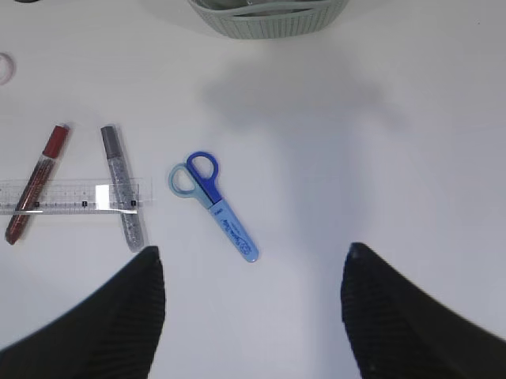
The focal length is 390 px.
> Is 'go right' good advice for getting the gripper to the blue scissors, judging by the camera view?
No
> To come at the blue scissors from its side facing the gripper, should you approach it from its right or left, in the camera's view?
Right
